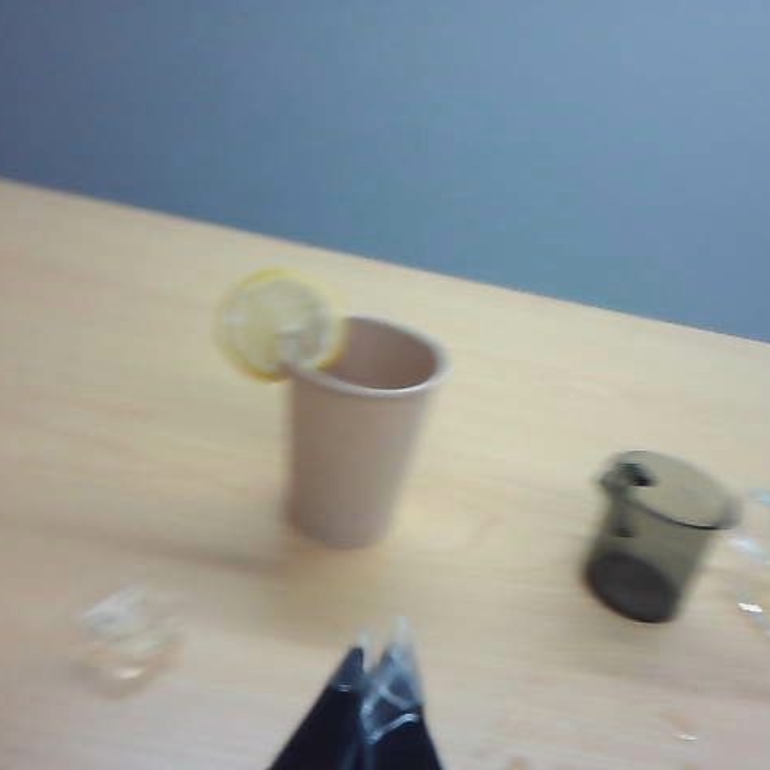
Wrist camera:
Q1. Tool tip moves 18 inches along its heading. Still short of the lemon slice afterwards? Reply YES or NO.
A1. NO

